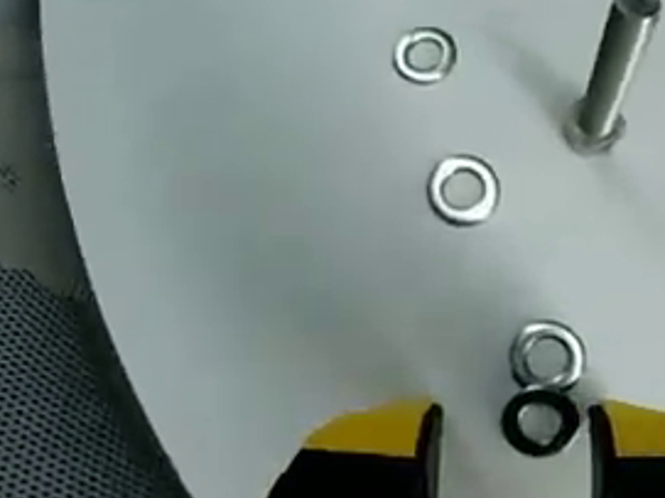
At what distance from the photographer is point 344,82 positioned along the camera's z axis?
153 millimetres

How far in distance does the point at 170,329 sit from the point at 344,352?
58 mm

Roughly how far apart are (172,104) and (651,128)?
0.155m

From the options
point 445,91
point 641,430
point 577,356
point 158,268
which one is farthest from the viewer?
point 158,268

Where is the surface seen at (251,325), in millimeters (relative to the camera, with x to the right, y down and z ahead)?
(-24, 22, 149)

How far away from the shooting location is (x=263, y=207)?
6.04 inches

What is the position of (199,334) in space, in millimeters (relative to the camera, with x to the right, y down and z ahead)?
(-41, 26, 154)

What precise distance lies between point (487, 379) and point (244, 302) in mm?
71

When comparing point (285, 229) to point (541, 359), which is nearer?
point (541, 359)

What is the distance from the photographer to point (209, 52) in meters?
0.172

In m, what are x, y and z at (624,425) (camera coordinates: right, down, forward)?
(0.053, 0.036, 0.084)

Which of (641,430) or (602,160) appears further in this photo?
(602,160)

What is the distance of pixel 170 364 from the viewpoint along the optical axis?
0.511 feet

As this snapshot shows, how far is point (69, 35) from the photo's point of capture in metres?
0.204

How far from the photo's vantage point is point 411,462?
87mm

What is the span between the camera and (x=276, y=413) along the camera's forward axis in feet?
0.467

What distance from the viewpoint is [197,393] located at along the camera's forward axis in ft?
0.496

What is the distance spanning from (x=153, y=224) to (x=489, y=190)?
10.7 centimetres

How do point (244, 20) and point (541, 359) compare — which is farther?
point (244, 20)

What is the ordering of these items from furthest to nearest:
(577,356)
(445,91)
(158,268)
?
(158,268) → (445,91) → (577,356)

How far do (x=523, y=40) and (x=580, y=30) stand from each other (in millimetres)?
18

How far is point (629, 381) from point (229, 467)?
11.5cm

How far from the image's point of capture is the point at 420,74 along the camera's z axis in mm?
145
